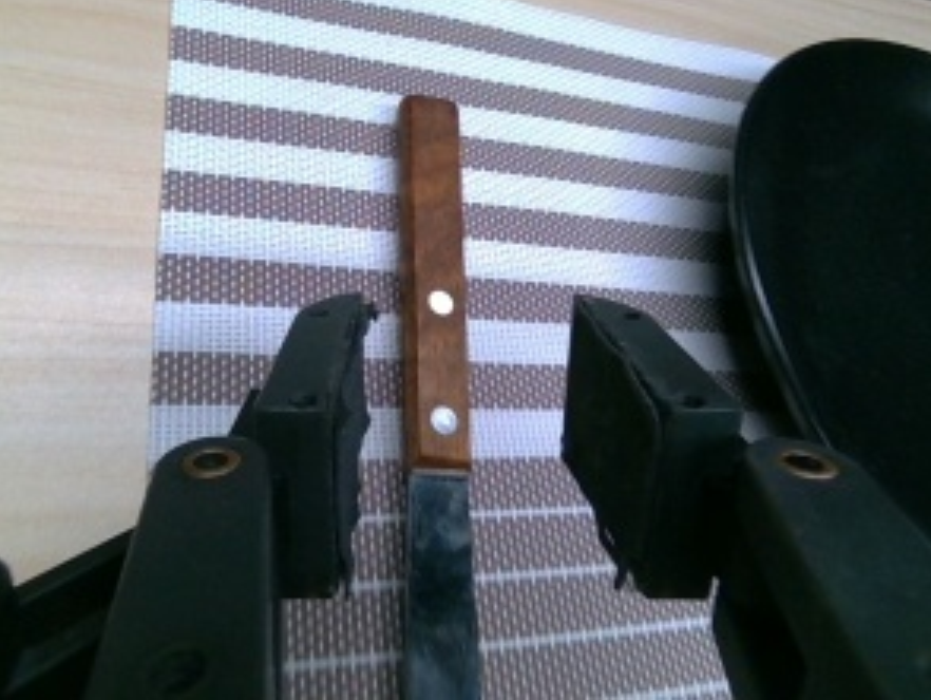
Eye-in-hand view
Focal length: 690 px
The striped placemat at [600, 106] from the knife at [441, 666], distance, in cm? As the crow flies, the striped placemat at [600, 106] to the knife at [441, 666] is 17 cm.
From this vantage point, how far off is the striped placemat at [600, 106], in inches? The striped placemat at [600, 106] has a depth from the camera of 8 in.
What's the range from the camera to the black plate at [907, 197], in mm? The black plate at [907, 197] is at a depth of 227 mm.
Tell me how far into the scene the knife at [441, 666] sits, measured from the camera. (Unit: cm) The distance from the camera to the knife at [441, 666] is 12 cm.
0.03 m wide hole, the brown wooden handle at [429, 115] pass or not Yes.
